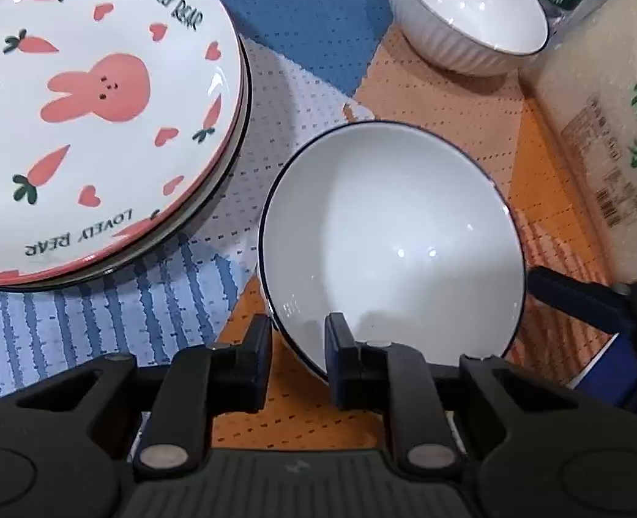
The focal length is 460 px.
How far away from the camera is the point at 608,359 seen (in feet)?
0.857

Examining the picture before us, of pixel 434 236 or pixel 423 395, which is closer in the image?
pixel 423 395

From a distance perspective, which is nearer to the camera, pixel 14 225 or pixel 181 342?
pixel 14 225

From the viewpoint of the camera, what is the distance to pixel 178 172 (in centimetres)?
18.0

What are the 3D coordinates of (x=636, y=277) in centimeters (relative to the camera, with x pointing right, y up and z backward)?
(22.0, -1.8, -26.1)

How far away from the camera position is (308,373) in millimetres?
213

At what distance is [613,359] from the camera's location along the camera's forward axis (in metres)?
0.260

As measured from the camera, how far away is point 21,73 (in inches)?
7.25

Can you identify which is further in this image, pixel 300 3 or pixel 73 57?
pixel 300 3

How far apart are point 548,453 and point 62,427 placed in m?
0.078

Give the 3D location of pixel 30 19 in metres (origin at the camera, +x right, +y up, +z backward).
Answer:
(-0.161, 0.131, -0.192)

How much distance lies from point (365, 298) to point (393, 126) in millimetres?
79

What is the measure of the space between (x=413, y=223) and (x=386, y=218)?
0.045 ft

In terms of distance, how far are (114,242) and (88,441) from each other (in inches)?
4.18

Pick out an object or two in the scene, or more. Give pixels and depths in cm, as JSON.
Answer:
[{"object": "black-rimmed bowl", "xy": [390, 244], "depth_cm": 21.4}]

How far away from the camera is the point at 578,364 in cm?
26.0

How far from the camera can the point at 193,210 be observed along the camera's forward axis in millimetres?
183

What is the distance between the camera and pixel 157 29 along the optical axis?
0.210m
